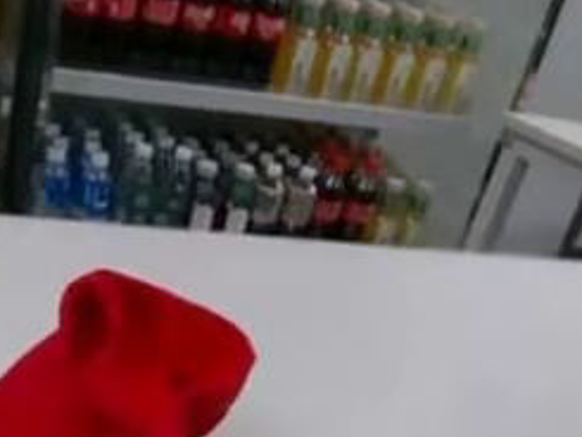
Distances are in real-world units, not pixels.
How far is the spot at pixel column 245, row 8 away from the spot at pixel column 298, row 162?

0.35 meters

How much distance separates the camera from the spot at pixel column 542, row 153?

1.52 meters

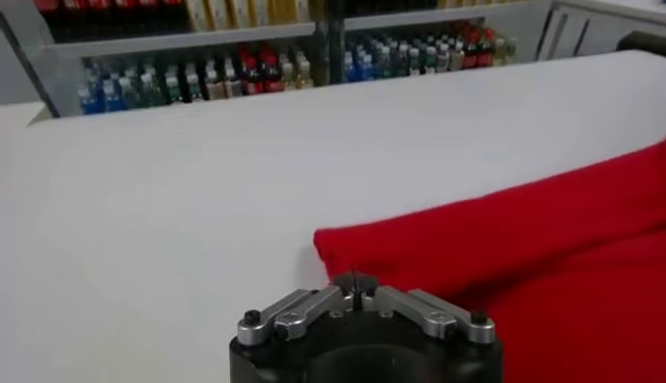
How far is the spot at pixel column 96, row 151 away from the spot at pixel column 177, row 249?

0.24 meters

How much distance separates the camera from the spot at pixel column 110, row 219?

0.37 meters

